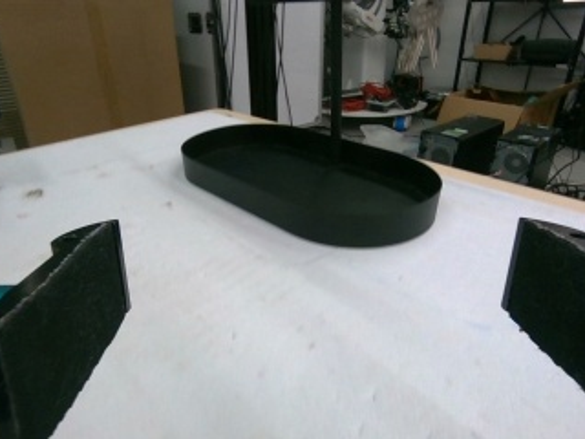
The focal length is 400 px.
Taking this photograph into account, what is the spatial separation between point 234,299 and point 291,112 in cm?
200.2

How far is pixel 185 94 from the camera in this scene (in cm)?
232.7

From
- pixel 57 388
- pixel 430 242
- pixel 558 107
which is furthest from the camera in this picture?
pixel 558 107

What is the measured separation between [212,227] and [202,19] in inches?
79.47

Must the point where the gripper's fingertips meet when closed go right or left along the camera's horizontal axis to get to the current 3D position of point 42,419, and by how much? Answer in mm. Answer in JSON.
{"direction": "left", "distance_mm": 41}

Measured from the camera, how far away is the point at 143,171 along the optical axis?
1.478 ft

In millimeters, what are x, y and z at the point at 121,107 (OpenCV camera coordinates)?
(-810, -533, 1836)

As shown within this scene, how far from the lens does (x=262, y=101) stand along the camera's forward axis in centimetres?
166.5

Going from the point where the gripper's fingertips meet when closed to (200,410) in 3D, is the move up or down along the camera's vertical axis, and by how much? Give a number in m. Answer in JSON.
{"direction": "down", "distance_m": 0.083}

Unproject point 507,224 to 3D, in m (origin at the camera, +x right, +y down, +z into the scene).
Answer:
(0.177, 0.004, 0.337)

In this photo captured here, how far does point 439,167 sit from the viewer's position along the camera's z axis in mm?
499

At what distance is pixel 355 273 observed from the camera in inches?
10.88

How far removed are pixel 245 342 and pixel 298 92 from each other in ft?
6.701

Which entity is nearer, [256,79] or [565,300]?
[565,300]

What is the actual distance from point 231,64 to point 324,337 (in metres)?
1.868

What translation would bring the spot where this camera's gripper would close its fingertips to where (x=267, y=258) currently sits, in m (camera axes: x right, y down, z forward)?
(-0.021, 0.023, 0.180)

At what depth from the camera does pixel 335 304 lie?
0.817 feet

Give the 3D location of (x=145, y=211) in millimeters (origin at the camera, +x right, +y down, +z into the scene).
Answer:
(-137, -8, 362)

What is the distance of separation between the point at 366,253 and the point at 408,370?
4.24 inches

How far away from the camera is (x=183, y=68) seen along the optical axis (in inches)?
88.99

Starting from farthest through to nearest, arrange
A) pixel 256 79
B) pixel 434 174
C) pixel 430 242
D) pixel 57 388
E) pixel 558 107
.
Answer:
1. pixel 558 107
2. pixel 256 79
3. pixel 434 174
4. pixel 430 242
5. pixel 57 388

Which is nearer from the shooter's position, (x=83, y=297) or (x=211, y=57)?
(x=83, y=297)

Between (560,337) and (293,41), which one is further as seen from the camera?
(293,41)

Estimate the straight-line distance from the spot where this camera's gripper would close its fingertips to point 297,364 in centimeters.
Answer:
11.7

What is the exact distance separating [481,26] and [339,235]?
3485 mm

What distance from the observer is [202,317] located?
0.239 m

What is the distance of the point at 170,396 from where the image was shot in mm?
191
